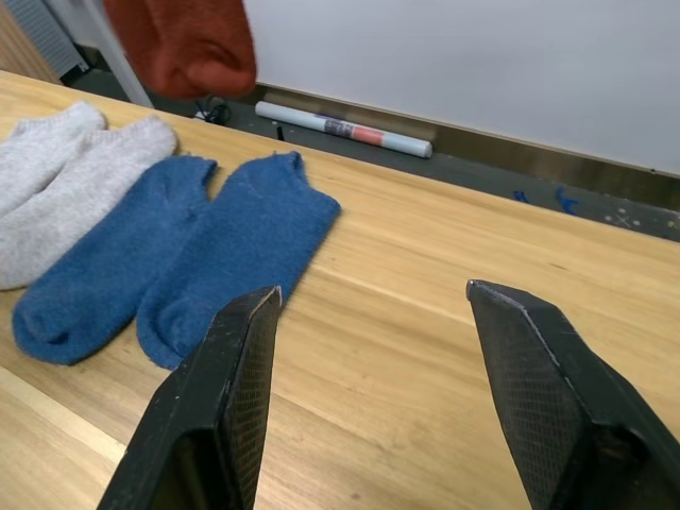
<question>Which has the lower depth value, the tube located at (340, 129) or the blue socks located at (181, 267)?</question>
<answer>The blue socks</answer>
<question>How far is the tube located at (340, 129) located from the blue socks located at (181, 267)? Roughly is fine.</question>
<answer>Approx. 1071 mm</answer>
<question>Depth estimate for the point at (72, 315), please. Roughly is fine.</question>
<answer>Approx. 267 mm</answer>
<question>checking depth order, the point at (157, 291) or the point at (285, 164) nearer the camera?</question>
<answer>The point at (157, 291)</answer>
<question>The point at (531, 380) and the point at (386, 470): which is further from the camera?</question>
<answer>The point at (386, 470)</answer>
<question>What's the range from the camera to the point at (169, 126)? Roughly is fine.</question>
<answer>Approx. 375 mm</answer>
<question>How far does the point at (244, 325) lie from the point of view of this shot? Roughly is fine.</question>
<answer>Approx. 76 mm</answer>
